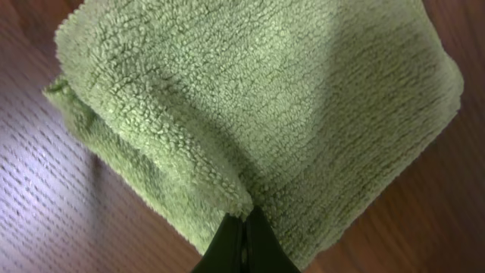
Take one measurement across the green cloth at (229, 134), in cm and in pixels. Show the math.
Physical span ≈ 17.0 cm
Endpoints: (73, 134), (438, 134)
Span in pixels = 438 - 73 = 365 px
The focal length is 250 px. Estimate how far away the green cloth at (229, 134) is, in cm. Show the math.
Distance = focal length * physical span / span in pixels = 250 * 17.0 / 365 = 11.6 cm
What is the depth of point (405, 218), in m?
0.161
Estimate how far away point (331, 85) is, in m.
0.112
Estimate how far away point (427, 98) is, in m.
0.118
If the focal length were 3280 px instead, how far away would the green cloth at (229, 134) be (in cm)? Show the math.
Distance = focal length * physical span / span in pixels = 3280 * 17.0 / 365 = 152.8 cm
